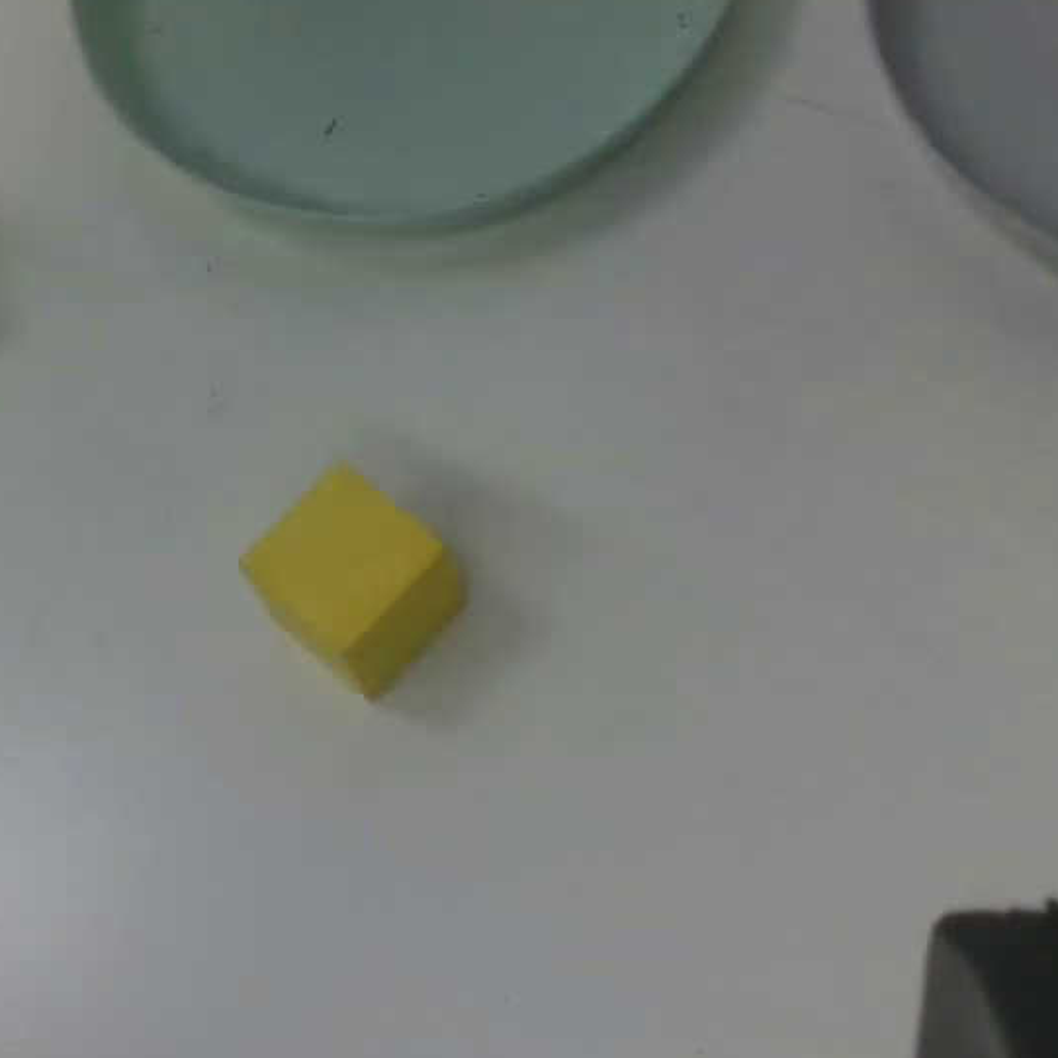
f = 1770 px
Can you tell whether the yellow cube at (349, 568) is broader than 10 cm?
=> no
Please report the distance between the lens and the yellow cube at (349, 568). Use centimeters.
=> The z-distance from the camera to the yellow cube at (349, 568) is 40.1 cm.
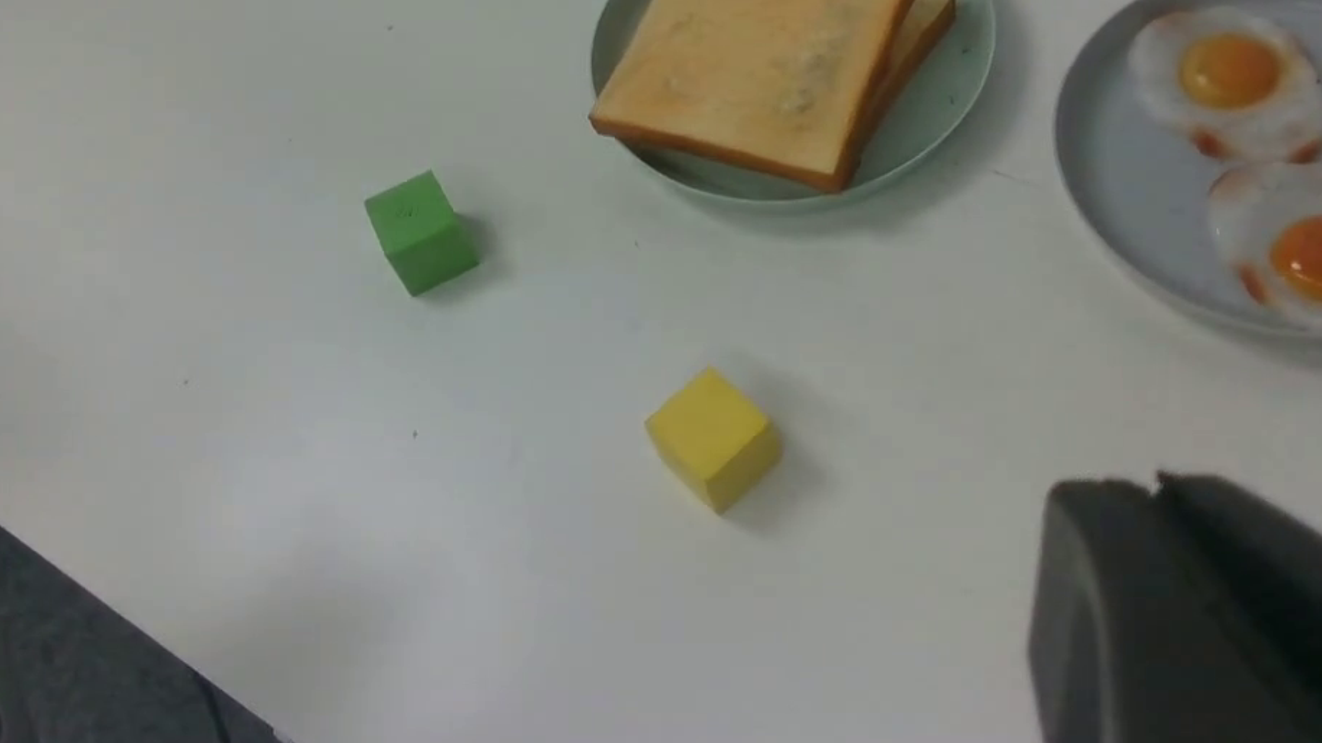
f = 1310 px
Can you tell whether the green cube at (422, 234) is broader than 2 cm?
=> yes
Please report the distance between the lens and the green cube at (422, 234). Use centimeters.
=> The z-distance from the camera to the green cube at (422, 234) is 57.3 cm.
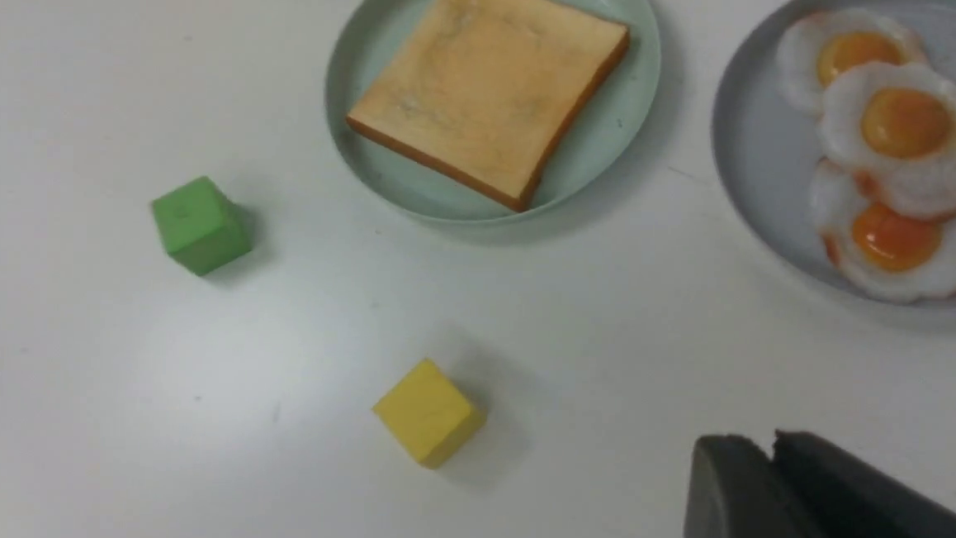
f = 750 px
Please report the distance between the lens and the yellow cube at (427, 411). Use centimeters.
=> The z-distance from the camera to the yellow cube at (427, 411) is 34.1 cm.
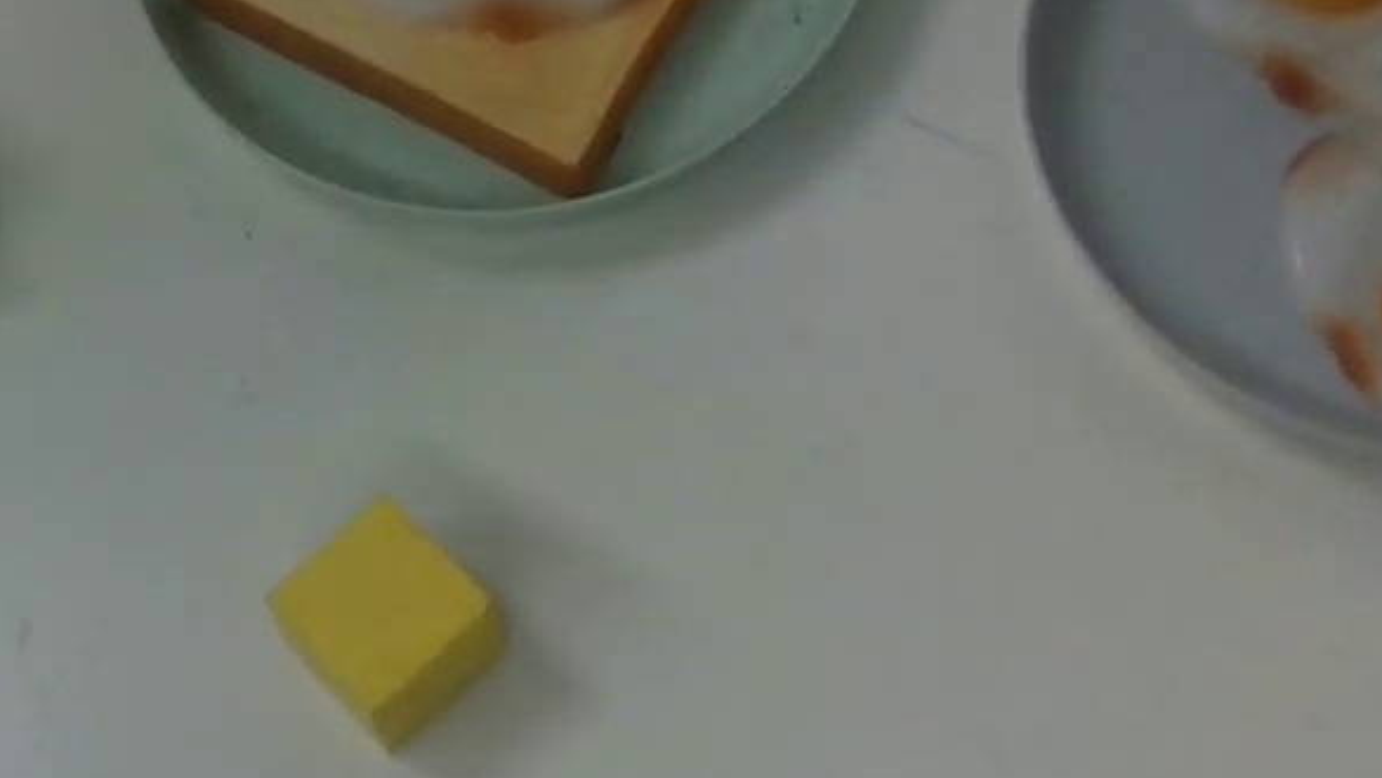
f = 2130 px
Please report the distance between the lens and the yellow cube at (392, 623). Use centimeters.
=> The z-distance from the camera to the yellow cube at (392, 623) is 44.4 cm.
